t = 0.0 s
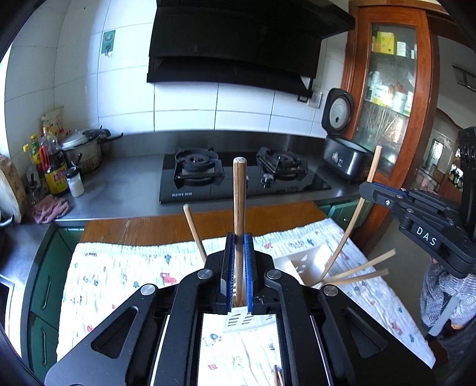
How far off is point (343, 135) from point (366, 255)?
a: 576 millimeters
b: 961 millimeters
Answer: b
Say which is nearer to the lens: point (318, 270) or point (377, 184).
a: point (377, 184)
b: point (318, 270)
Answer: a
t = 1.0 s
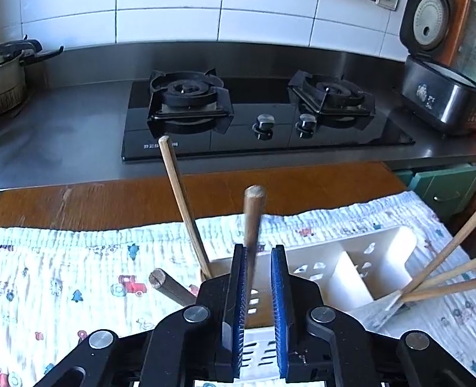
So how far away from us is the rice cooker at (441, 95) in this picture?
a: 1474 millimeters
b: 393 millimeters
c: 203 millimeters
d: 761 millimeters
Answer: d
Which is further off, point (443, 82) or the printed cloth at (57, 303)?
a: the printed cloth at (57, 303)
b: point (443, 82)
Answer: b
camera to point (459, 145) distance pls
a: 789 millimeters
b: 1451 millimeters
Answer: a
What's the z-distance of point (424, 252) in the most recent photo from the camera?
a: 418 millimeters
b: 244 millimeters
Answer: a
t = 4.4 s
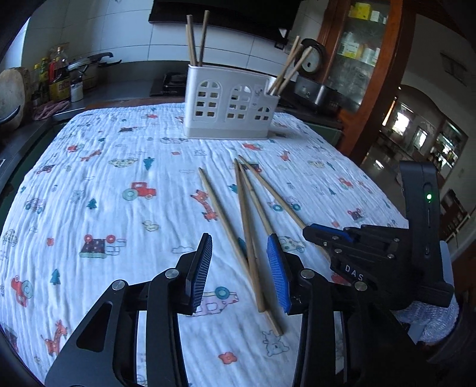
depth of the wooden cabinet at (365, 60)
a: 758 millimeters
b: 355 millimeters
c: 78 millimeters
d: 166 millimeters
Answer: a
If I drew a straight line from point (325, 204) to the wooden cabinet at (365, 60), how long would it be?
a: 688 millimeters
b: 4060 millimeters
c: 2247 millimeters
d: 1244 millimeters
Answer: d
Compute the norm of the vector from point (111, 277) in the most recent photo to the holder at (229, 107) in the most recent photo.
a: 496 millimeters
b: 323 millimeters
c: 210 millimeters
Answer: b
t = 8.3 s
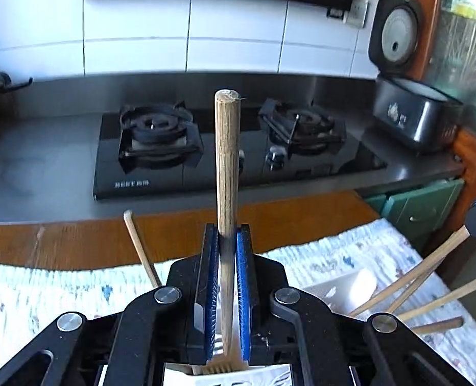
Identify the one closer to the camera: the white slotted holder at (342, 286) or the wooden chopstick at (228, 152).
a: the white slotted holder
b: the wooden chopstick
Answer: b
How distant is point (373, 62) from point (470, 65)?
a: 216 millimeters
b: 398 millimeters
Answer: b
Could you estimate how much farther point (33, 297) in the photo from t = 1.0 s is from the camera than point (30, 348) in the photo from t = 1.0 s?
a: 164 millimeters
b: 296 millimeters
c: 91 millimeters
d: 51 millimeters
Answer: d
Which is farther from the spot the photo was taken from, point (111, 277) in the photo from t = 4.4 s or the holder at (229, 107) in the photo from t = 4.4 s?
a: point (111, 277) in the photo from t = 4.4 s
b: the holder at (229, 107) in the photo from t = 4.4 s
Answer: b
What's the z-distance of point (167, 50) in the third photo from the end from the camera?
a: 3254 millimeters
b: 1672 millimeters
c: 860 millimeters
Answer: c
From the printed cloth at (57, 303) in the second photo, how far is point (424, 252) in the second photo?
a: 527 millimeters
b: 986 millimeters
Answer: a
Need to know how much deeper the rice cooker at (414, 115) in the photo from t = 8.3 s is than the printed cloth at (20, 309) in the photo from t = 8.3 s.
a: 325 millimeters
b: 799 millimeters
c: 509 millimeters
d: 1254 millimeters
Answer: c
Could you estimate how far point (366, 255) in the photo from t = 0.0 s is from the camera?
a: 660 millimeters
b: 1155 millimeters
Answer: b
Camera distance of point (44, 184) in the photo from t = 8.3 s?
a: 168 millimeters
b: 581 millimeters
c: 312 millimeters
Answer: b
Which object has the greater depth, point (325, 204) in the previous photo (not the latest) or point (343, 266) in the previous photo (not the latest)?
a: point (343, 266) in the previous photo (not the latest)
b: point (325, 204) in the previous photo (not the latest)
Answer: b
